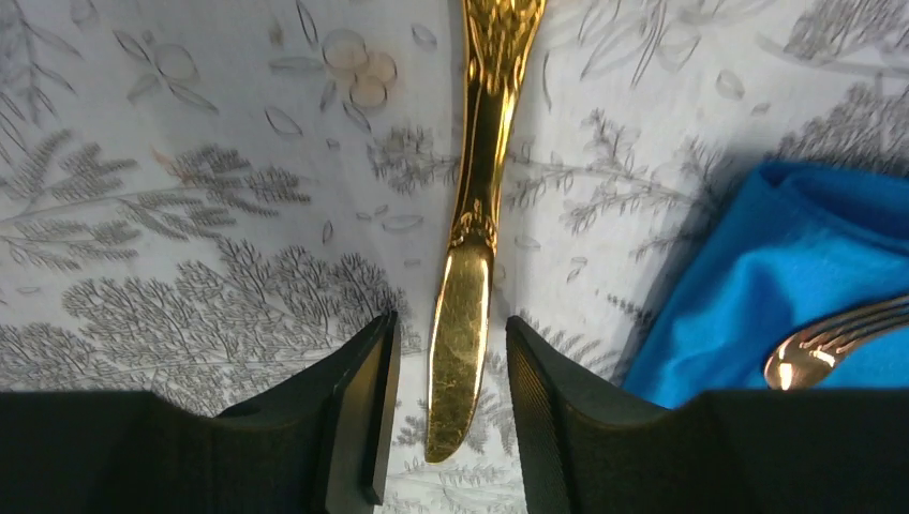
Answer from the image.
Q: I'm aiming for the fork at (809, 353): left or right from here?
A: right
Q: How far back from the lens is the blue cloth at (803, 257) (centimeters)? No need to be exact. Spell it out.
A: eleven centimetres
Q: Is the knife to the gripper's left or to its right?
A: right
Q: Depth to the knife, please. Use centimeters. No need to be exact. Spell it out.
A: ten centimetres
